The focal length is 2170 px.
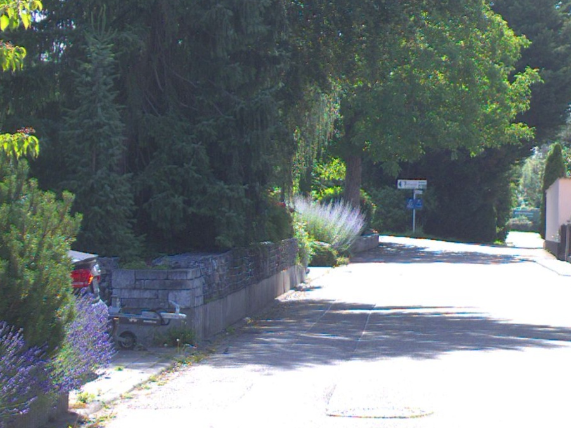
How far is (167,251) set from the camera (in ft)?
90.9

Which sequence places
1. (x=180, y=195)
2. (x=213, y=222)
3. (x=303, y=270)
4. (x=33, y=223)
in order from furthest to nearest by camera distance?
(x=303, y=270) > (x=213, y=222) > (x=180, y=195) > (x=33, y=223)

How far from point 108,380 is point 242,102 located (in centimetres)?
1351

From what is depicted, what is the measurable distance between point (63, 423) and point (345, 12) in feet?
65.0

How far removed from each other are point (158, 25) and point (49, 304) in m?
15.3

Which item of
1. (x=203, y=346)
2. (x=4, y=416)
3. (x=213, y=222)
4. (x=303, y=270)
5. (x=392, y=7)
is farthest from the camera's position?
(x=303, y=270)

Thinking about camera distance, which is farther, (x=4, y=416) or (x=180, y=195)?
(x=180, y=195)

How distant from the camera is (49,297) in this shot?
41.8 feet

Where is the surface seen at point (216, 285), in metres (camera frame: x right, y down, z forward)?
(-0.75, 0.78, 23.61)

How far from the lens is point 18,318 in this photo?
1246 cm

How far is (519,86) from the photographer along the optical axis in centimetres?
7660

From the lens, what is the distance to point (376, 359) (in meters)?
20.7

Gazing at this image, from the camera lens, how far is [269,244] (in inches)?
1207

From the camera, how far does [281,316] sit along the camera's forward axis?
28.6 meters

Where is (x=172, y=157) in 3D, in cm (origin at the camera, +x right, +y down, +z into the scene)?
(-143, -70, 2759)

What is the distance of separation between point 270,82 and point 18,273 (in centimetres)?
1713

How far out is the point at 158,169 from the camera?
29.7 m

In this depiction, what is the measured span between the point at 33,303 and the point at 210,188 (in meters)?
14.9

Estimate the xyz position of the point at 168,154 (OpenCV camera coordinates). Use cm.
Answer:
(-155, -78, 2894)

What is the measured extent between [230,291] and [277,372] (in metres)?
5.96

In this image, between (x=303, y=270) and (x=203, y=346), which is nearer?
(x=203, y=346)

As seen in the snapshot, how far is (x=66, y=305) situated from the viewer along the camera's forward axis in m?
13.0

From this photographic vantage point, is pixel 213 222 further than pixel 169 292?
Yes
